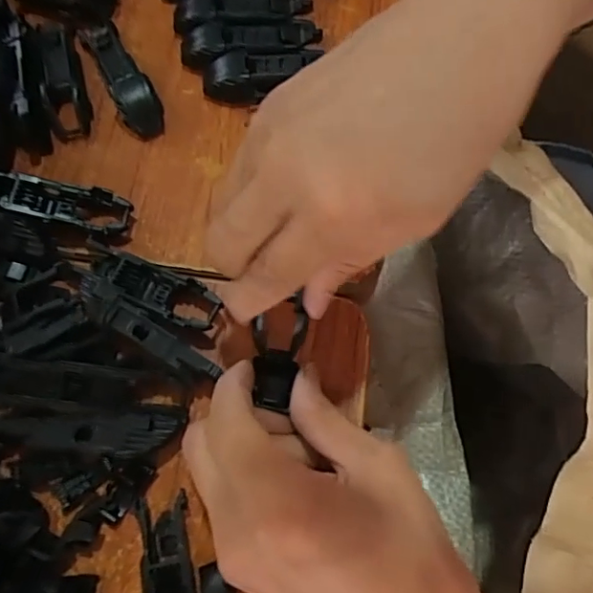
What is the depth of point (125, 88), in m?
0.273
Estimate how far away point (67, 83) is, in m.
0.275
